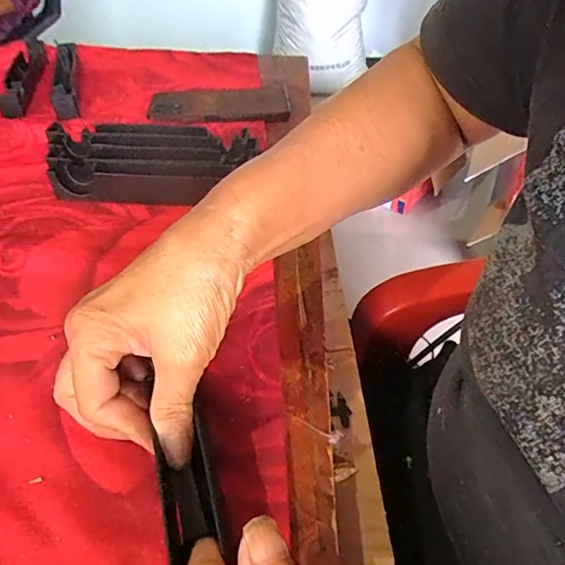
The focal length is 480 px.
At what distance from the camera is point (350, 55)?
5.399 feet

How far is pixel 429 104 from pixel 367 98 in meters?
0.04

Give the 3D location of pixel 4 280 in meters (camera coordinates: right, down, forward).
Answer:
(-0.204, -0.002, 0.352)

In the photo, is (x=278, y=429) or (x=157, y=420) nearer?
(x=157, y=420)

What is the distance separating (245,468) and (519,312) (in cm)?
15.4

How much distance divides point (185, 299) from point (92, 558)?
0.13 meters

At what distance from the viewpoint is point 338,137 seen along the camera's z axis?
0.928ft

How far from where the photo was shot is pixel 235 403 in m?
0.28

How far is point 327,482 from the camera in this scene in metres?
0.25

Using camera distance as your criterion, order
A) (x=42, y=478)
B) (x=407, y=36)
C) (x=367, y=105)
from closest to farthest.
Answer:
(x=42, y=478), (x=367, y=105), (x=407, y=36)

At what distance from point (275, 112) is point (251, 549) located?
0.48 metres

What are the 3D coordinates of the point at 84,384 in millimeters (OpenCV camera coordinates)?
(-96, 49, 232)

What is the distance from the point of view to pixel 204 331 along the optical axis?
22.9 centimetres

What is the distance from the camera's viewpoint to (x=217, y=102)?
0.56 metres

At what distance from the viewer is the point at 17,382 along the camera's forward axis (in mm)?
291

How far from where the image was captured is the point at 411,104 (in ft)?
0.98

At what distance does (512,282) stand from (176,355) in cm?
15.4

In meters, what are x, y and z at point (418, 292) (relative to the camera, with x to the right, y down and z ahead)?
(0.103, 0.007, 0.364)

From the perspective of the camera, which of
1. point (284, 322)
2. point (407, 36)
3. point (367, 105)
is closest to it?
point (367, 105)

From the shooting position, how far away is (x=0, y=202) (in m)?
0.42

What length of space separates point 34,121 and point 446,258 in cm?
90.9

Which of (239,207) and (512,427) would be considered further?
(239,207)

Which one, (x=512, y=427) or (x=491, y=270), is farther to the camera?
(x=491, y=270)
